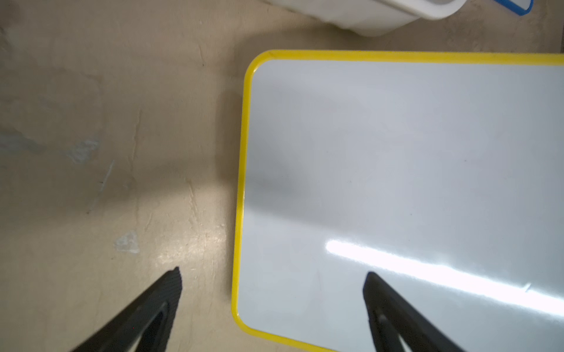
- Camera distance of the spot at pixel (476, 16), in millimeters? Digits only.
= 269
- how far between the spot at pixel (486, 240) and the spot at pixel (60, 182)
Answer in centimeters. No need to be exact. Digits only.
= 29
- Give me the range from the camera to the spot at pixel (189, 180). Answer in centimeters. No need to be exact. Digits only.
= 16
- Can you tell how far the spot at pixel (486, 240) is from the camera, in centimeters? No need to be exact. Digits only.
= 13
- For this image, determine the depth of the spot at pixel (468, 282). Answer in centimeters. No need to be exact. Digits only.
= 14
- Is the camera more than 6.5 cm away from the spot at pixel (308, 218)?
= Yes
